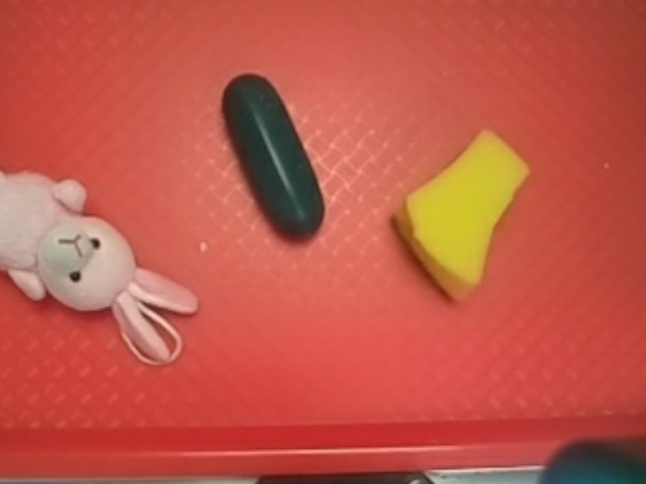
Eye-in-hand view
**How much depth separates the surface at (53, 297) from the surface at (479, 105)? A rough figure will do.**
40 mm

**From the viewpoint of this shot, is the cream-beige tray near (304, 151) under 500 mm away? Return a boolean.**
not visible

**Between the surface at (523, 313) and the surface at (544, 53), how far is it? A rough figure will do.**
118 mm

